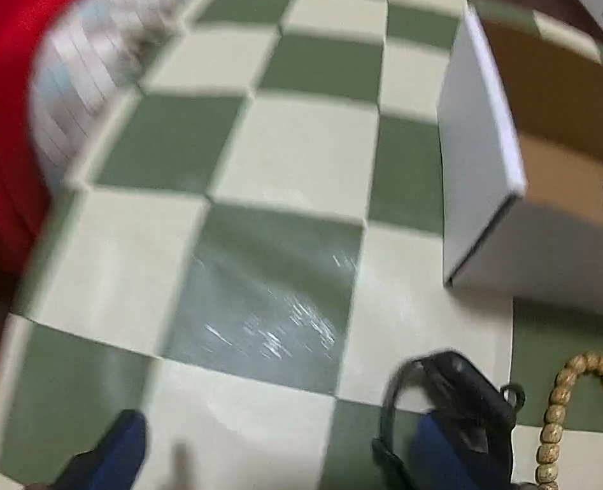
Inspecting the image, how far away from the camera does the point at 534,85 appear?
178 millimetres

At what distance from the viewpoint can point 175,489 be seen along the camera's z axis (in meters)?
0.123

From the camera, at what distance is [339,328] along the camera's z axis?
0.503 ft

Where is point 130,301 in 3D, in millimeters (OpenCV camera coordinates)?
(-75, 23, 159)

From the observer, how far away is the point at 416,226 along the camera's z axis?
0.575 ft

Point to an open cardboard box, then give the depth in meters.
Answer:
(596, 173), 0.195 meters

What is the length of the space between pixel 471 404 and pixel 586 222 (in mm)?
71

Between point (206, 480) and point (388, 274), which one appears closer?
point (206, 480)

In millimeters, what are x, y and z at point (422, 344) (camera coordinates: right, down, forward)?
(49, 39, 150)

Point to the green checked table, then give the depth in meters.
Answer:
(265,281), 0.163 meters

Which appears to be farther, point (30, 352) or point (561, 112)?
point (561, 112)

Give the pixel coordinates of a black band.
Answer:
(460, 389)

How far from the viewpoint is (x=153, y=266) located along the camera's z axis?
16.7 centimetres

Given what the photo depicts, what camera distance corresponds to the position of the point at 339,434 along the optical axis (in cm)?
13.4

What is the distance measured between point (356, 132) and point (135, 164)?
0.389 ft

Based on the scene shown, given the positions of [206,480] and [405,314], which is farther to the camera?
[405,314]

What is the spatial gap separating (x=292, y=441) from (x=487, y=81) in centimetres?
15.3

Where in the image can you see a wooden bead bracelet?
(590,434)

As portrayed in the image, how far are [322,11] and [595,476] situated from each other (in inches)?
13.45

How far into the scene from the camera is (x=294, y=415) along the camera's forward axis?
13.7 cm

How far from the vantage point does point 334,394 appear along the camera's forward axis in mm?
141
